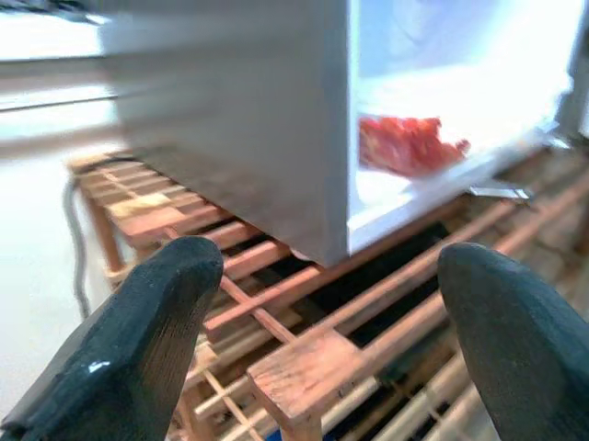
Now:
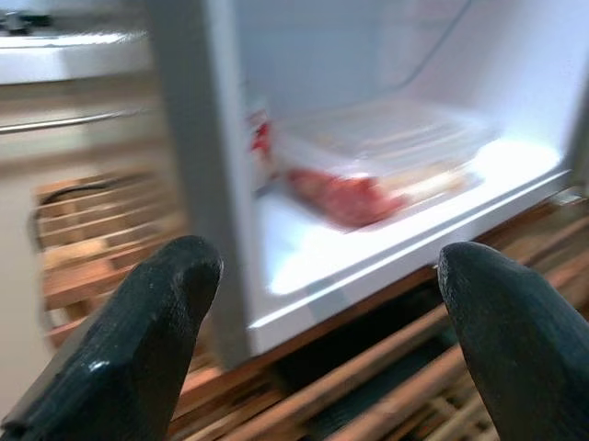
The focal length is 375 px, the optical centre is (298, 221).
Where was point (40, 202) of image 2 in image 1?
[76, 173]
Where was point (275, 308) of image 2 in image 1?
[361, 215]
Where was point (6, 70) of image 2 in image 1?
[44, 45]
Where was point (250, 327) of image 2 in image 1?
[346, 228]
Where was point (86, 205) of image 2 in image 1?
[125, 173]
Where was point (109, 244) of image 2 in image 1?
[168, 197]
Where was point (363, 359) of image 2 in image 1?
[429, 258]
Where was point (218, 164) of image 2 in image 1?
[340, 81]
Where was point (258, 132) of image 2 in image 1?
hidden
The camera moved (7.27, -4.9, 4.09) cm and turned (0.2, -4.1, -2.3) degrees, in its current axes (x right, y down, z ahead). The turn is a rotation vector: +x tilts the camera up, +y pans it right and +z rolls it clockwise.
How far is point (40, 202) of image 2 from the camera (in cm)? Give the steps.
In image 1: (76, 173)
Lens distortion: small
Without the rotation = (76, 173) rotated by (-0.2, 4.1, 2.3) degrees = (113, 168)
Disparity in x = 113 − 40 = 73 px
Pixels from centre = 113 − 298 = -185 px
Depth = (focal length × move right − pixels from centre × move ahead) / disparity = (375 × 7.27 − (-185) × 4.09) / 73 = (2726.25 − (-756.65)) / 73 = 3482.9 / 73 = 47.7 cm
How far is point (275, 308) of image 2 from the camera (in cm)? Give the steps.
In image 1: (361, 215)
Lens distortion: small
Without the rotation = (361, 215) rotated by (-0.2, 4.1, 2.3) degrees = (389, 219)
Disparity in x = 389 − 275 = 114 px
Pixels from centre = 389 − 298 = 91 px
Depth = (focal length × move right − pixels from centre × move ahead) / disparity = (375 × 7.27 − 91 × 4.09) / 114 = (2726.25 − 372.19) / 114 = 2354.06 / 114 = 20.6 cm
